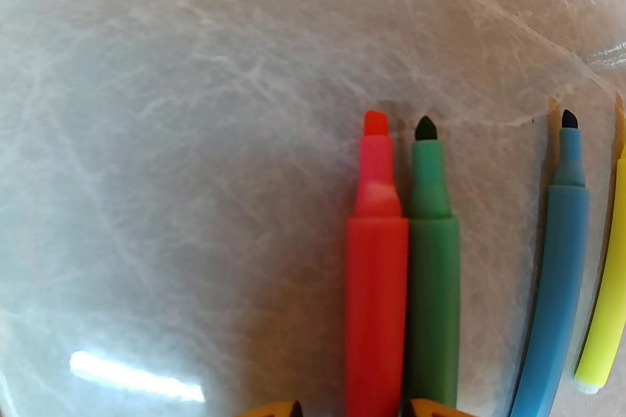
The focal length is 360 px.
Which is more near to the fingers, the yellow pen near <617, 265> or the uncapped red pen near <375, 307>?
the uncapped red pen

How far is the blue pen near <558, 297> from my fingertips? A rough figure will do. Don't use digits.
seventy-three millimetres

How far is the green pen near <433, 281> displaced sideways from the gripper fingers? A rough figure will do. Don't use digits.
right: twenty millimetres

